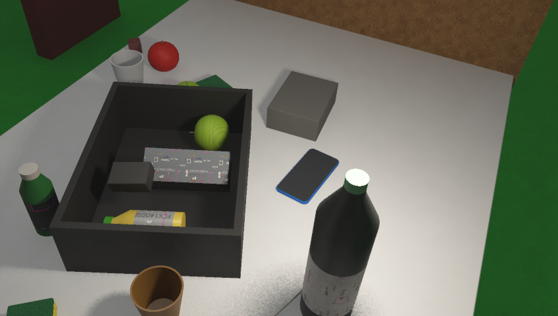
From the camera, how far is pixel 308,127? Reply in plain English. The camera is 111.8 cm from pixel 308,127.
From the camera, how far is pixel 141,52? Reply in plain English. The camera is 136.3 cm from pixel 141,52.
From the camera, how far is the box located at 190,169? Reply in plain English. The camera is 92.1 cm from the box located at 190,169.
